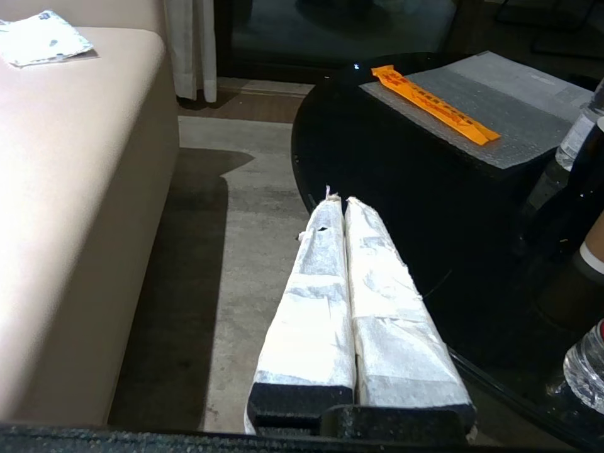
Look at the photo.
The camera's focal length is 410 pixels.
> From this vantage point, how far off is point column 50, row 134?
52.7 centimetres
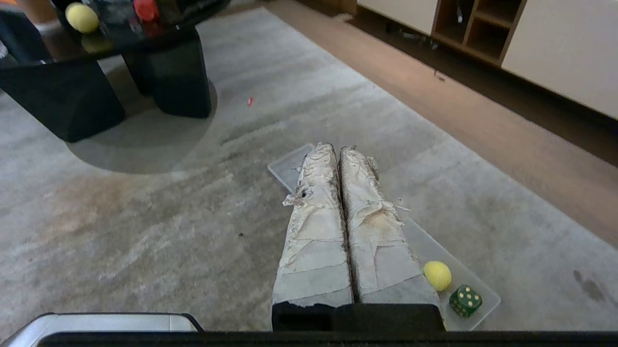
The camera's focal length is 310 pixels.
> From this vantage point, how far off is point column 394, row 198?
91.9 centimetres
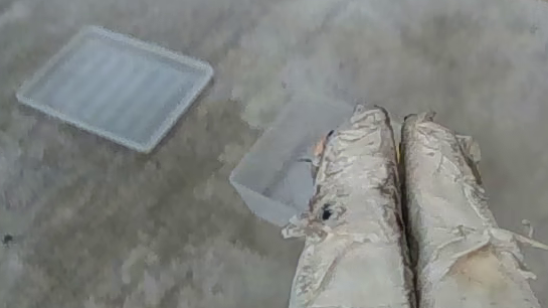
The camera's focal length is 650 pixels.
> From this vantage point, how far off is point column 215, row 82?
102.9 centimetres
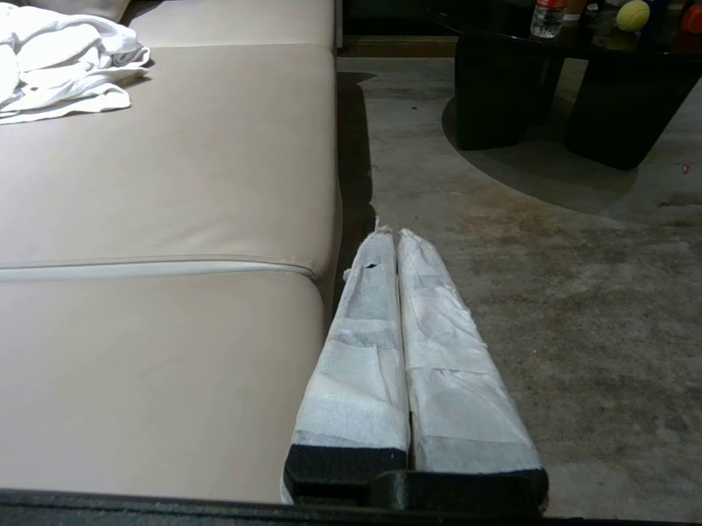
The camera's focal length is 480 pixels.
> From this vantage point, how far off is point column 372, row 131?
166.2 centimetres
